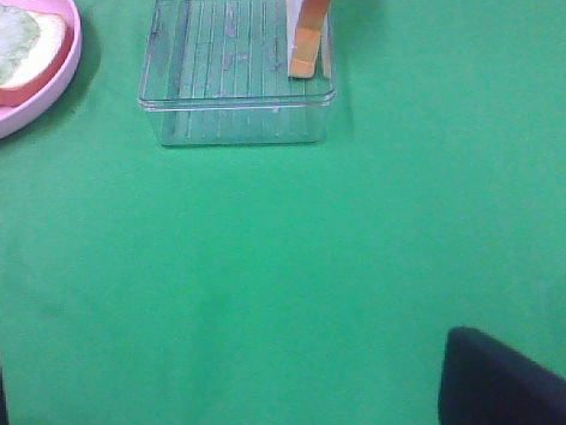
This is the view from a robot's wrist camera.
* **finger alignment to the bread at pixel x=311, y=11:** Right 0.074 metres, up 0.062 metres.
* **end effector to the bread at pixel x=311, y=11 axial:** 0.330 metres.
